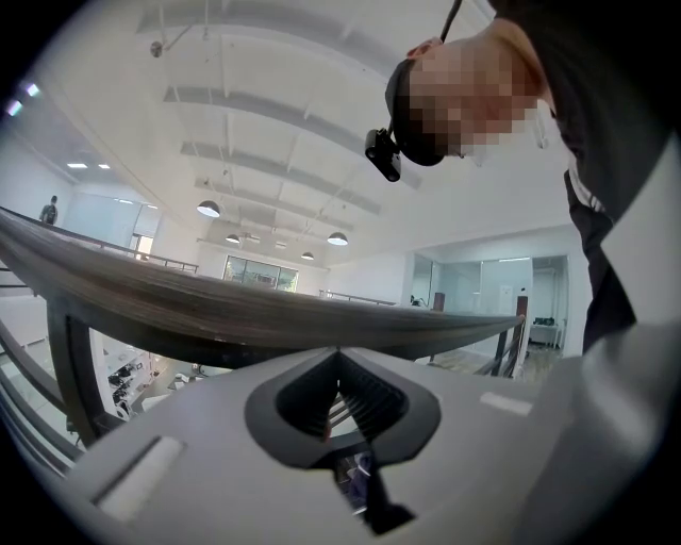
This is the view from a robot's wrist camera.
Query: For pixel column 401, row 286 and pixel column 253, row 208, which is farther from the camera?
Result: Pixel column 253, row 208
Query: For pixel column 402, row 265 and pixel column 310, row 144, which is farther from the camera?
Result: Pixel column 402, row 265
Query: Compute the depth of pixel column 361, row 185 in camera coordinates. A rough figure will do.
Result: About 9 ft
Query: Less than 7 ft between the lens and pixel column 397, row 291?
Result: No
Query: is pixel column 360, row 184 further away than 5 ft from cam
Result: Yes
